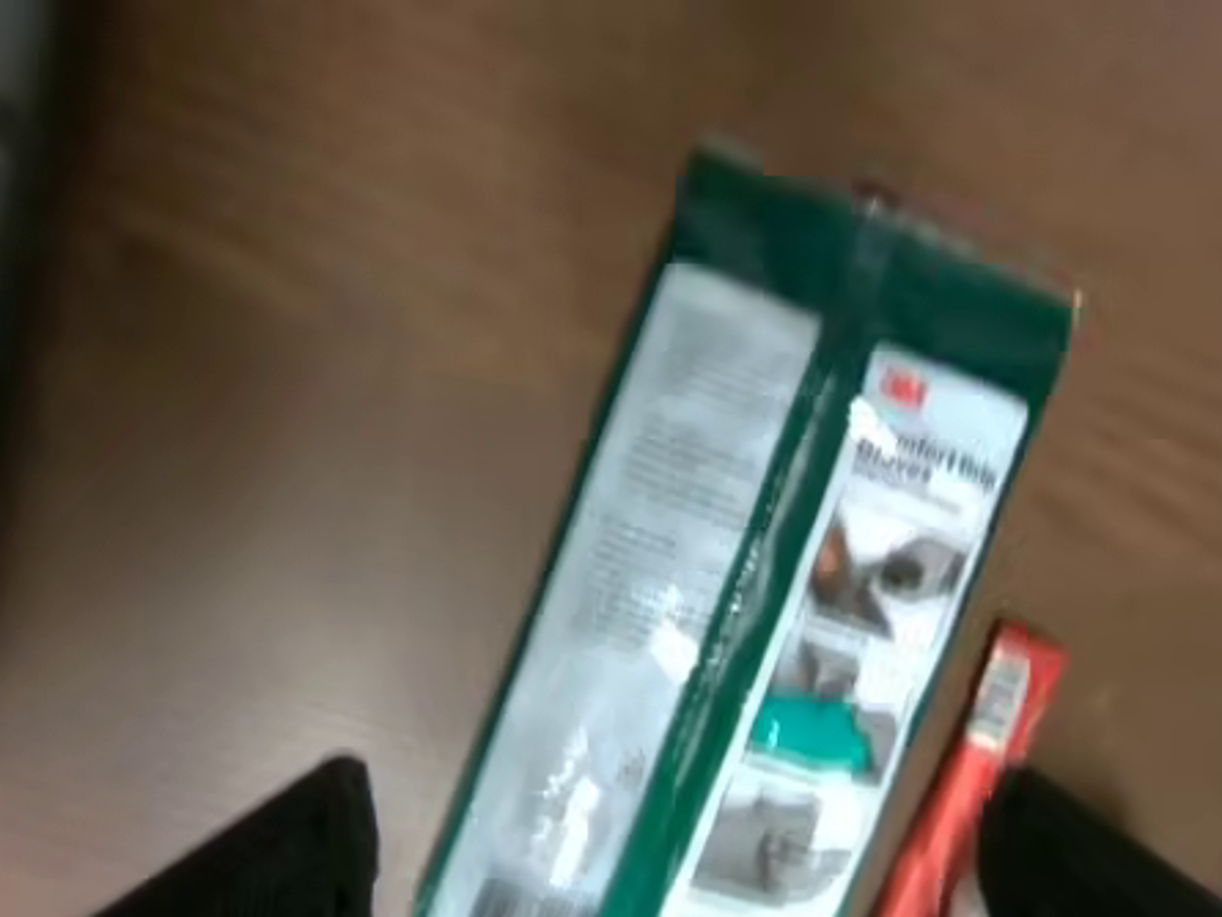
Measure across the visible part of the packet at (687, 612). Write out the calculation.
Real span ~ 13.0 cm
Edge pixels: (553, 562), (924, 700)
Span in the image = sqrt((924 - 553)**2 + (700 - 562)**2) = 396 px
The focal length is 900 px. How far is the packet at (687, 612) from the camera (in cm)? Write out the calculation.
Distance from the camera = focal length * real span / span in the image = 900 * 13.0 / 396 = 29.5 cm
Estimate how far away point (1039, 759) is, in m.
0.317
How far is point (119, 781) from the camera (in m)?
0.266
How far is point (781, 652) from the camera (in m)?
0.281
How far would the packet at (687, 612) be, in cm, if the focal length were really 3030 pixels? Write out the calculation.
Distance from the camera = focal length * real span / span in the image = 3030 * 13.0 / 396 = 99.5 cm
